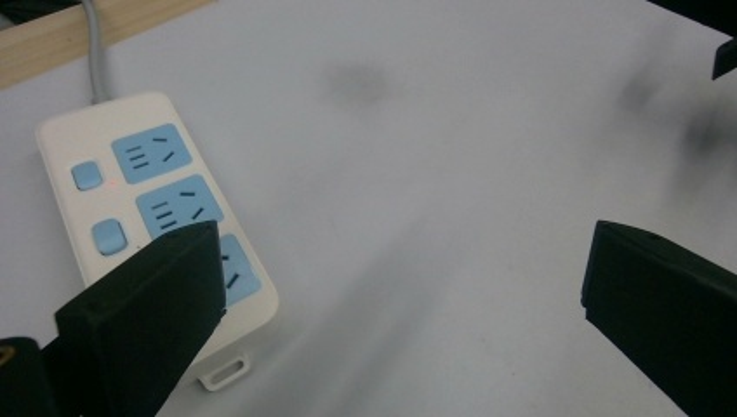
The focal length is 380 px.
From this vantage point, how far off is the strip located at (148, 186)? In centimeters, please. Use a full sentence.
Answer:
The distance from the camera to the strip located at (148, 186) is 19.4cm.
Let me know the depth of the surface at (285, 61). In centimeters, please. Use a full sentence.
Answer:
Measured from the camera, the surface at (285, 61) is 30.5cm away.
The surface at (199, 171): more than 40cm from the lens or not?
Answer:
nope
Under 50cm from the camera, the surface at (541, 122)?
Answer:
yep
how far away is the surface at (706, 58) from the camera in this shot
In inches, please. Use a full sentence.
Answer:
The surface at (706, 58) has a depth from the camera of 15.9in.
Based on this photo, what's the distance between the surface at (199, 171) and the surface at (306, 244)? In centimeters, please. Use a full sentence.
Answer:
The 3D distance between the surface at (199, 171) and the surface at (306, 244) comes to 7.2cm.
